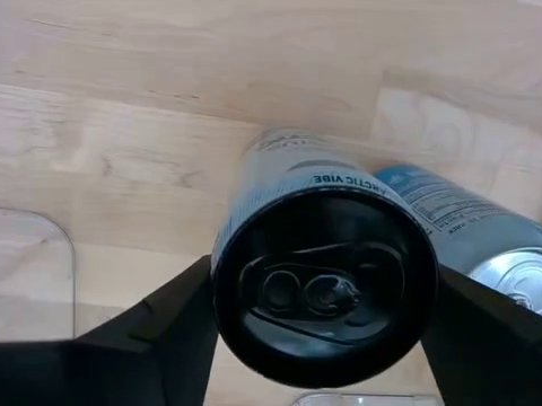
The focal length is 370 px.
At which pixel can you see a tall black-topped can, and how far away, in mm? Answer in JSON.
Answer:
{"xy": [323, 281], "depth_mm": 86}

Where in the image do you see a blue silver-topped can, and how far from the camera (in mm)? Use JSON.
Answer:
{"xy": [508, 271], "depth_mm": 128}

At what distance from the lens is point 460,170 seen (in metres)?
0.24

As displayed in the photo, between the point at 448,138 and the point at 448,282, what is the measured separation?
0.18 metres

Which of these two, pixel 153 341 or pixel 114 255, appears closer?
pixel 153 341

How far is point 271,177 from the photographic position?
9.8cm

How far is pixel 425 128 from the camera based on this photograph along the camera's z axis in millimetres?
230

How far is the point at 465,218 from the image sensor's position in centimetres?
14.7

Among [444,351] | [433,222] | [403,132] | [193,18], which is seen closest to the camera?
[444,351]

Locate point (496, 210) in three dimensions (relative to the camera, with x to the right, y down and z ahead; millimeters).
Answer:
(94, 3, 148)

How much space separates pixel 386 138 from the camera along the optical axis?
0.23 meters

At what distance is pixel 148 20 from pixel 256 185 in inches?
6.27

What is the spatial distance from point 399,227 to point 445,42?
0.602ft

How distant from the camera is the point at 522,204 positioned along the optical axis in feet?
0.81

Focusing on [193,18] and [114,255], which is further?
[114,255]

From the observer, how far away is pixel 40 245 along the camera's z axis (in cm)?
24.5

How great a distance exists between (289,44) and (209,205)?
4.36 inches

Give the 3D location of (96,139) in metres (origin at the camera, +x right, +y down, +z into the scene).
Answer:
(-0.106, -0.039, 0.225)

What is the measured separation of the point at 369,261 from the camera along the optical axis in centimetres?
8.4
